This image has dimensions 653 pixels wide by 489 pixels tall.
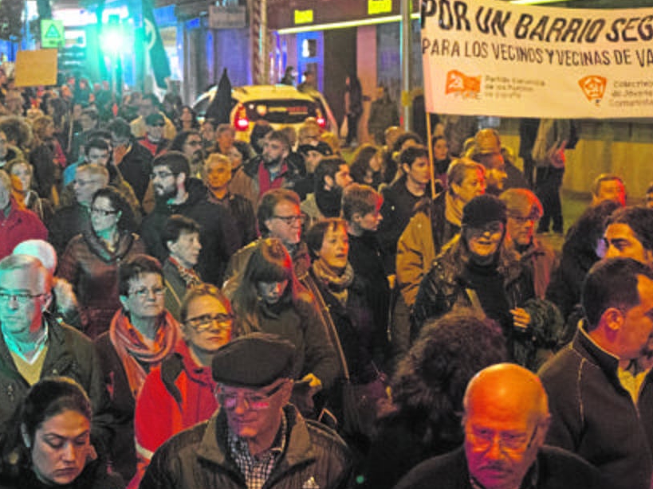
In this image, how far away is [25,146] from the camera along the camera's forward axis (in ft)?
46.3

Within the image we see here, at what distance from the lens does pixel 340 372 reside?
6.48 metres

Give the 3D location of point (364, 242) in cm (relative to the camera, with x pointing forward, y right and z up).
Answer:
(811, 22, 1)

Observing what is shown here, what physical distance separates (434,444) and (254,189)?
343 inches

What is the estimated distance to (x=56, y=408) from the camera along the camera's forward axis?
407 centimetres

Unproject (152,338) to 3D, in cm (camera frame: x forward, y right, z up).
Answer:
(582, -73, -40)

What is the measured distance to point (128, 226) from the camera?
8012mm

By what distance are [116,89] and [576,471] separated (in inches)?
1851

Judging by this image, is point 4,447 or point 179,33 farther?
point 179,33

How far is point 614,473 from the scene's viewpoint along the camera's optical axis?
4512mm

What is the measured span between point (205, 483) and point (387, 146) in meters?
9.37

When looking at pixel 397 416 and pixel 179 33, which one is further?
pixel 179 33

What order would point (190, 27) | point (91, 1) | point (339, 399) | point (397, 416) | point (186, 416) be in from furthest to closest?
point (91, 1)
point (190, 27)
point (339, 399)
point (186, 416)
point (397, 416)

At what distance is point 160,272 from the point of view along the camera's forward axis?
596 centimetres

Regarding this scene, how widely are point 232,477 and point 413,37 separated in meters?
26.9

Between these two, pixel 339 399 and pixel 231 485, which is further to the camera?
pixel 339 399

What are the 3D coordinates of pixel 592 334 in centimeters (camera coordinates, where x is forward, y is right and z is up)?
(474, 91, -31)

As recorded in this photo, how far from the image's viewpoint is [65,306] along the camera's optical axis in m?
7.03

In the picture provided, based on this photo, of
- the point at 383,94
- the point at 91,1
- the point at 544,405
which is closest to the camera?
the point at 544,405

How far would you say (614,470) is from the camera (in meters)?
4.52

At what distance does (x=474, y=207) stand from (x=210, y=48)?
4453cm

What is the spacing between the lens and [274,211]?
7.56 meters

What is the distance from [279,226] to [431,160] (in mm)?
1805
